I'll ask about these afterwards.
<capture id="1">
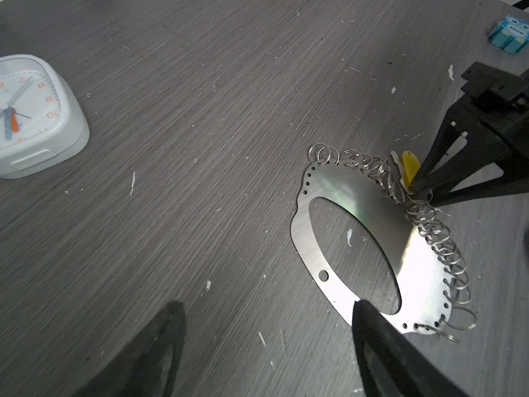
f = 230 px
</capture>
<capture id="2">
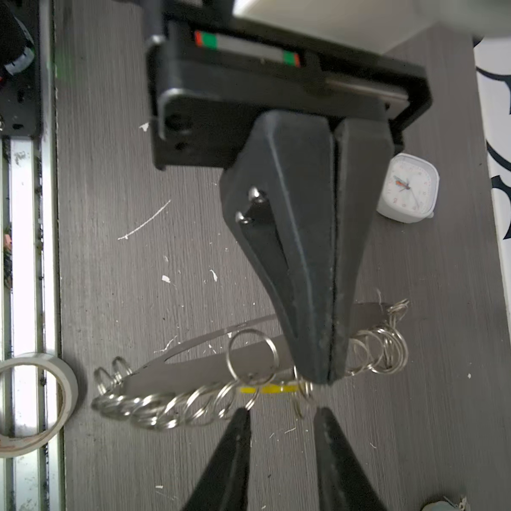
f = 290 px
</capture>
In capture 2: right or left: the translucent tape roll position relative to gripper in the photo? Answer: Left
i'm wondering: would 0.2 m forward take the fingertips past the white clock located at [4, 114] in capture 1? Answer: Yes
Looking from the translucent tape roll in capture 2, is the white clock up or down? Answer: Up
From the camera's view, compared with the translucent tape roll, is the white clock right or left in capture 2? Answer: Right
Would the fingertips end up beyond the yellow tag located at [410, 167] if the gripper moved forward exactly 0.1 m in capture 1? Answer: No
